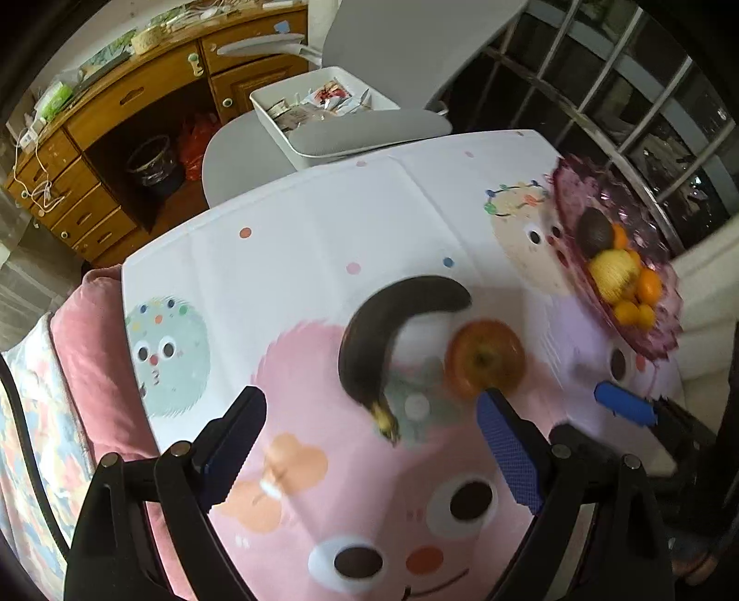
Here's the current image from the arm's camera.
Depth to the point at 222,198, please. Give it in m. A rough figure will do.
about 0.49m
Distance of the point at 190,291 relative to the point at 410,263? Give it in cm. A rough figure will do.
about 21cm
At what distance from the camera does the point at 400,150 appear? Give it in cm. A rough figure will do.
about 30cm
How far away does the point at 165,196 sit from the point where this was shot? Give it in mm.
about 963mm
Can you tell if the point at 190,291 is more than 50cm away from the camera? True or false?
false
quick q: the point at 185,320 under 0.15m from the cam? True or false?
false
